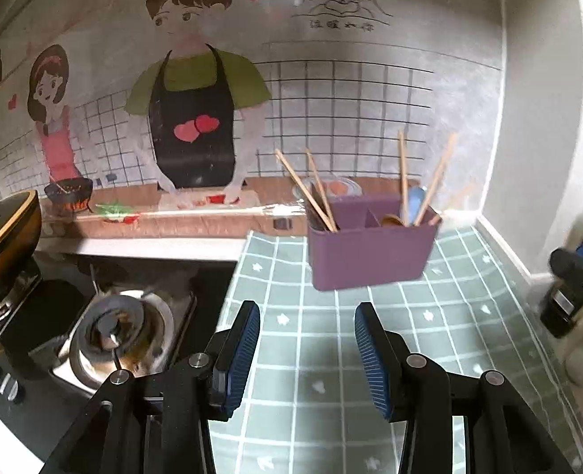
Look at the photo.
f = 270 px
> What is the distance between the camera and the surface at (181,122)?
Approximately 0.413 metres.
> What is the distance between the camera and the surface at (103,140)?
Approximately 0.433 metres.
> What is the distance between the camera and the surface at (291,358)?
Approximately 0.299 metres.
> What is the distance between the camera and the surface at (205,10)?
Approximately 0.305 metres.
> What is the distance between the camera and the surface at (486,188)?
Approximately 0.426 metres.
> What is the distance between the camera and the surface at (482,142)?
Approximately 0.381 metres.
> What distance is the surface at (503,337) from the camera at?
Approximately 0.275 metres.
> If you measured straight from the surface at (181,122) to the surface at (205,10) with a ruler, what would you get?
Approximately 0.198 metres.
